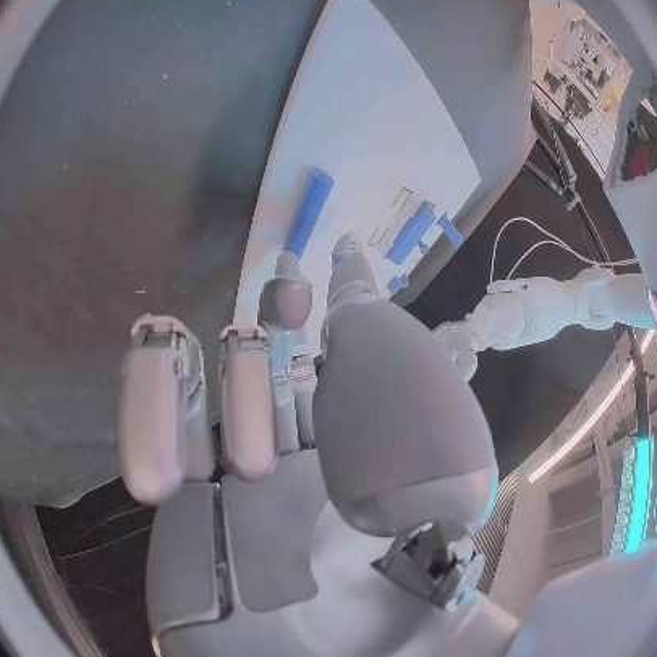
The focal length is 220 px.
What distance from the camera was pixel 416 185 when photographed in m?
0.191

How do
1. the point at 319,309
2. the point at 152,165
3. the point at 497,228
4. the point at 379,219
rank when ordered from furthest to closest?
the point at 497,228 > the point at 319,309 > the point at 379,219 > the point at 152,165

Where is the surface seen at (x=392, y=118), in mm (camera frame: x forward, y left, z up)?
(112, -41, 108)

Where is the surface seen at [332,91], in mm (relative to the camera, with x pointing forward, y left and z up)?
(80, -1, 91)

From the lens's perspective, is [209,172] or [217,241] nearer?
[209,172]

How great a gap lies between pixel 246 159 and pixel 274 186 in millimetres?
20

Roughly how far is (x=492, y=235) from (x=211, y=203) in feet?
2.681

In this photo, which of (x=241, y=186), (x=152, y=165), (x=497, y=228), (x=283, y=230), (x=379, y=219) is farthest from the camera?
(x=497, y=228)

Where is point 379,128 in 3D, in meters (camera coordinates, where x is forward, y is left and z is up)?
(0.113, -0.032, 0.101)

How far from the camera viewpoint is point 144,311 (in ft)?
0.353

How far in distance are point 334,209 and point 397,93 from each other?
7.7cm

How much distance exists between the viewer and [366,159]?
128 mm

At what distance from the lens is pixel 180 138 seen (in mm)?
62

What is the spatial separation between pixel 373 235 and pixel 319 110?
4.86 inches

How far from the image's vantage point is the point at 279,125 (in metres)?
0.083

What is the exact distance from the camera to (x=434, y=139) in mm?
151

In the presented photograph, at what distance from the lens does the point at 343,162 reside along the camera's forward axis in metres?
0.120

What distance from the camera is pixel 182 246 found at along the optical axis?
0.326 feet

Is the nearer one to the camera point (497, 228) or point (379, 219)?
point (379, 219)

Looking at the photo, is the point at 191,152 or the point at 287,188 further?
the point at 287,188

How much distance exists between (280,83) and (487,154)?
346 millimetres

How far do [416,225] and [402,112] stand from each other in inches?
4.05

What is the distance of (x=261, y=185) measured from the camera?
10.2 centimetres
